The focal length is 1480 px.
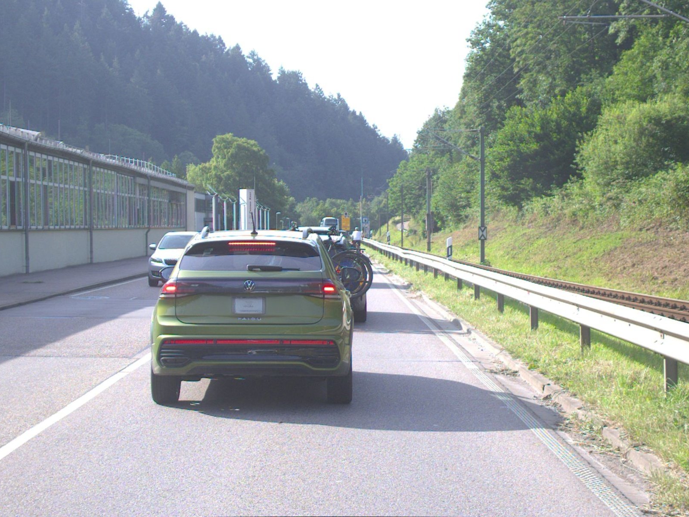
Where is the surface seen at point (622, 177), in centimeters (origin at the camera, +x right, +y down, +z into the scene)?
(1372, -399, 7311)

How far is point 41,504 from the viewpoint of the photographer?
821 cm

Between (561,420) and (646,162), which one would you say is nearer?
(561,420)

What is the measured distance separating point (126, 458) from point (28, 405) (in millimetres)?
3332

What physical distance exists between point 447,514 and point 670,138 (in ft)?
226

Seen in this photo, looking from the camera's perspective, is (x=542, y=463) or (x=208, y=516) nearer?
(x=208, y=516)

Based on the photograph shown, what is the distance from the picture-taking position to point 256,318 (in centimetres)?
1157

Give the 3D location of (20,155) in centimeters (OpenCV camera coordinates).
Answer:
(-938, -296, 4251)

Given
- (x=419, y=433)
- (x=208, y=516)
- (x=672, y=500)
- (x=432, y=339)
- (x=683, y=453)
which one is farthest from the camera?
(x=432, y=339)

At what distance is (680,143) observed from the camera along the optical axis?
73955 millimetres

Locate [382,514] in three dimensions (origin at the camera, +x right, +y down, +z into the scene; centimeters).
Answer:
(21, 140, 813)

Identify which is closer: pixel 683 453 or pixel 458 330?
pixel 683 453

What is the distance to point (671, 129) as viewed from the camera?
73867 mm

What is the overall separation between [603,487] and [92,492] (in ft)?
10.1

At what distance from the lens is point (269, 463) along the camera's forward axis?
979 cm

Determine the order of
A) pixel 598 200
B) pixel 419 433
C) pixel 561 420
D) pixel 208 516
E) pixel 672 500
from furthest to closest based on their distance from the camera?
1. pixel 598 200
2. pixel 561 420
3. pixel 419 433
4. pixel 672 500
5. pixel 208 516

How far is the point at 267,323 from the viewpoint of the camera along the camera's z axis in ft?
37.7

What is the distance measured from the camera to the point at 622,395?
12.8 meters

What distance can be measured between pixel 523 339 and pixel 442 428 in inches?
319

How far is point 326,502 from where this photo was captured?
850 centimetres

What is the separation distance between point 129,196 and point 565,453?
179 feet

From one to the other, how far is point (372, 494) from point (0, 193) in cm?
3262

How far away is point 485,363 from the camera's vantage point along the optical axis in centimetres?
1753
